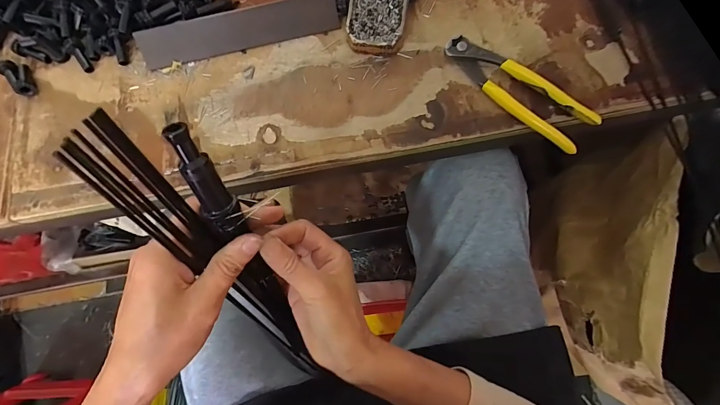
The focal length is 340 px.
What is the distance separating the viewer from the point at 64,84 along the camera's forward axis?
38.5cm

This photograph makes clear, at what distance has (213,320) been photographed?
0.23m

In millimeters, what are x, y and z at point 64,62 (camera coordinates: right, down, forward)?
(-335, -159, 388)

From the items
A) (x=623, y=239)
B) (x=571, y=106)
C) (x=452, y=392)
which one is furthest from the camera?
(x=623, y=239)

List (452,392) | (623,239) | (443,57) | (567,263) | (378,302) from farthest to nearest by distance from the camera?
(378,302) > (567,263) > (623,239) > (443,57) > (452,392)

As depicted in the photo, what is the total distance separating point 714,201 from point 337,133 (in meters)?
0.45

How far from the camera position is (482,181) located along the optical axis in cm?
39.5

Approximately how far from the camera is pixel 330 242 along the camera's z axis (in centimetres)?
29.3

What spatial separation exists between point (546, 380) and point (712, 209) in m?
0.28

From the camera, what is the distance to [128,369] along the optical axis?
0.684 ft

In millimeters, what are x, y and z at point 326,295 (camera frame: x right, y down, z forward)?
(-26, 71, 261)

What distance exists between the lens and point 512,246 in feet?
1.27

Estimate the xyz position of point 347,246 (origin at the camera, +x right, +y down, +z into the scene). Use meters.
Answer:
(-0.036, 0.130, 1.014)

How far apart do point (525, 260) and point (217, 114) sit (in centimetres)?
38.0

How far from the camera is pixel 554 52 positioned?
1.183ft

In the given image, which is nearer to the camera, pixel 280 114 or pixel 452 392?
pixel 452 392

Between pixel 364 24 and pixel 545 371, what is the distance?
1.532ft

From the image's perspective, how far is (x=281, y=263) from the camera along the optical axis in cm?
26.0

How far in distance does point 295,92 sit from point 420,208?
226 mm

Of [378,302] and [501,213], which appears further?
[378,302]

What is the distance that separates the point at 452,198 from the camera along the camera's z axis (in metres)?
0.41

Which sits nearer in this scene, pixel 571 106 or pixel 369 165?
pixel 571 106

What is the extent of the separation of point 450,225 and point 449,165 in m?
0.07
